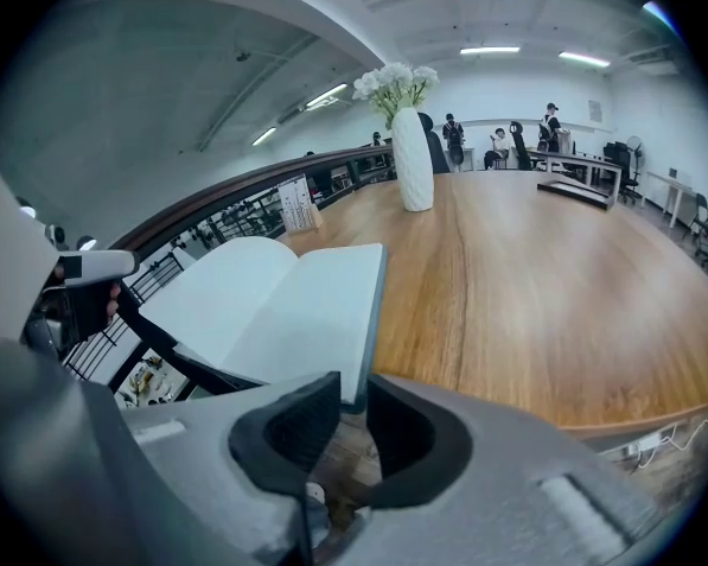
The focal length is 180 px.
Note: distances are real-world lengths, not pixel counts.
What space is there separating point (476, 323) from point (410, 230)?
20.6 centimetres

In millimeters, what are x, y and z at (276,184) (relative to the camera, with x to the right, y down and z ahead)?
(-298, -383, 611)

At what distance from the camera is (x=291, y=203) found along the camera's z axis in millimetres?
455

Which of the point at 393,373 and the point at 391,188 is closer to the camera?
the point at 393,373

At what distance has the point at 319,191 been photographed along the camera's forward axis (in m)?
3.089

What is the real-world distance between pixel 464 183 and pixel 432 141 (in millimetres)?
859

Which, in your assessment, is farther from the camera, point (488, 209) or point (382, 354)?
point (488, 209)

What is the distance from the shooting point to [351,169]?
3.493ft

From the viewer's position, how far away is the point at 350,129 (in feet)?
14.568

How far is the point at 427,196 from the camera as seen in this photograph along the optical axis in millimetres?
335

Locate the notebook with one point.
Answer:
(276, 305)

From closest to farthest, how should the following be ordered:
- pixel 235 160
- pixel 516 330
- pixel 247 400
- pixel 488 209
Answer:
pixel 247 400 < pixel 516 330 < pixel 488 209 < pixel 235 160

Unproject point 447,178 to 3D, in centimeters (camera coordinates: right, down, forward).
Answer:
(37.2, -41.5, 60.6)

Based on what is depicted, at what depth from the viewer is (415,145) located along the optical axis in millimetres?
280

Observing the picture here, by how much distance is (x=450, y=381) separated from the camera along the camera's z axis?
0.321 ft

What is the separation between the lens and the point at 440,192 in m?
0.448

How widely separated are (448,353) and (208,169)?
21.569 feet

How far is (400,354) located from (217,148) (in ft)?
22.242
